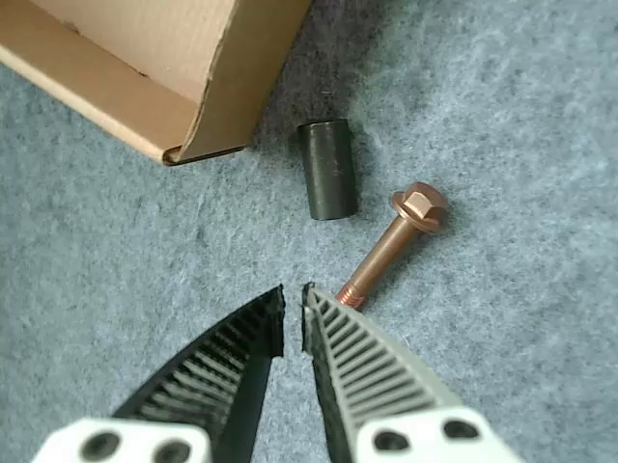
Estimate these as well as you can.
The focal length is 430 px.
[request] Could you estimate how far the carpet at (117, 252) is from the camera?
Options: 218 millimetres | 100 millimetres
[reply] 218 millimetres
[request] What's the length of the vector from the point at (29, 44) to the carpet at (117, 252)?
Options: 100 millimetres | 158 millimetres
[reply] 100 millimetres
[request] Estimate the camera's range to the point at (130, 127).
Options: 263 millimetres | 132 millimetres
[reply] 132 millimetres
[request] Let me know the depth of the bolt at (390, 254).
Options: 158 millimetres | 277 millimetres
[reply] 158 millimetres
[request] What's the depth of the point at (184, 177) in this frame?
Options: 191 millimetres | 89 millimetres | 130 millimetres
[reply] 191 millimetres
[request] what is distance of the loose sleeve at (329, 169) to the camera
Options: 73 millimetres | 309 millimetres | 150 millimetres | 634 millimetres
[reply] 150 millimetres
[request] Depth of the point at (157, 55) from the viewer?
Options: 81 millimetres | 177 millimetres
[reply] 177 millimetres
